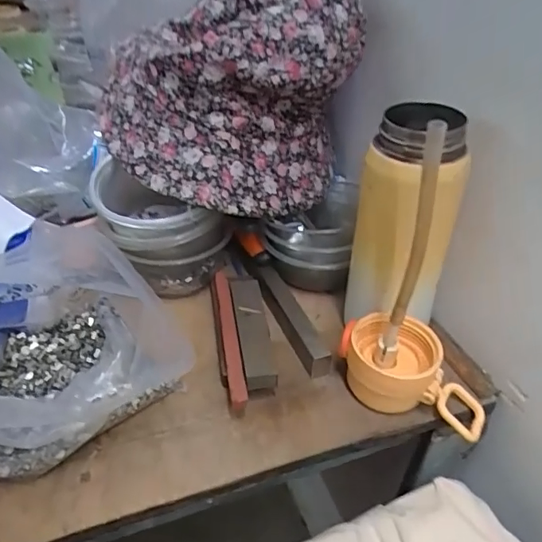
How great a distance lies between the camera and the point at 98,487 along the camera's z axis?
335mm

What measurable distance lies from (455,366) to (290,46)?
0.282 meters

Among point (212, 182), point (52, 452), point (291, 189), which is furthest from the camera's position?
point (291, 189)

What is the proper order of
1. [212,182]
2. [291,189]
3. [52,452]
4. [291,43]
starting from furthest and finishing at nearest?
1. [291,189]
2. [212,182]
3. [291,43]
4. [52,452]

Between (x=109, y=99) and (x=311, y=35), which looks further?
(x=109, y=99)

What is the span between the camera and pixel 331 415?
38.8cm

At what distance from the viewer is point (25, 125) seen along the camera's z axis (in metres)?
0.456

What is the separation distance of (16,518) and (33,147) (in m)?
0.304

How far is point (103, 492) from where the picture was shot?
0.333 meters

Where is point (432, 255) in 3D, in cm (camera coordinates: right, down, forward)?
(12.3, -1.1, 39.7)

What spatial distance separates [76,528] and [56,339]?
0.145m

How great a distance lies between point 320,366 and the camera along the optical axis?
424 millimetres

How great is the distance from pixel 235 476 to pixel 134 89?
0.331 meters

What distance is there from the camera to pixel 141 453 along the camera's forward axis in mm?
357

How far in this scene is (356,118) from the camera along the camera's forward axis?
0.683 meters

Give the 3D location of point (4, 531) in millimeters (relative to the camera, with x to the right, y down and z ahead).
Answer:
(-166, 162, 310)

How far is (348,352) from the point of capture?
39.0 centimetres

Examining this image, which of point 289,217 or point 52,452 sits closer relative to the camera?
point 52,452

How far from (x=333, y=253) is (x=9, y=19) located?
1247mm

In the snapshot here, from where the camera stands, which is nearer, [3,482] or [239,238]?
[3,482]

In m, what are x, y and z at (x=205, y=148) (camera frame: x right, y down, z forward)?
(-0.053, -0.099, 0.410)

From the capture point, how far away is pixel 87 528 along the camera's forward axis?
0.316 metres

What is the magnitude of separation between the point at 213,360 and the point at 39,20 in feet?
3.929
